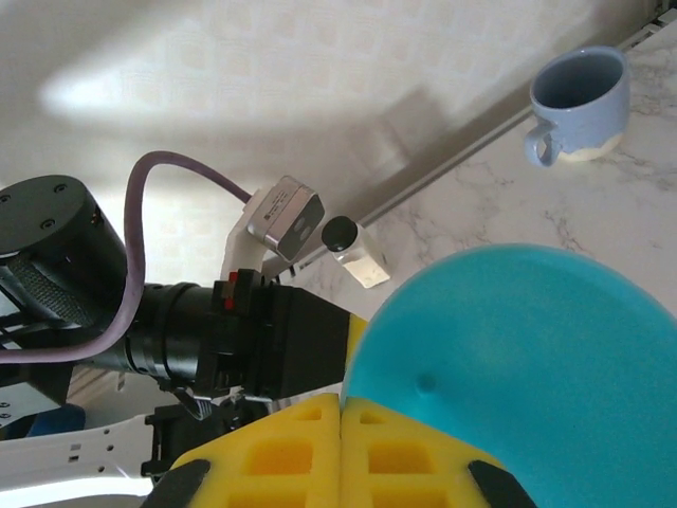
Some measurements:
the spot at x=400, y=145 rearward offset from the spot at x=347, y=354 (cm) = 41.0
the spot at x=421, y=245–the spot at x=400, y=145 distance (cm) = 17.2
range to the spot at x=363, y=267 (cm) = 51.1
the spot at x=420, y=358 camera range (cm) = 11.5
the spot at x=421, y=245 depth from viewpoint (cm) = 54.5
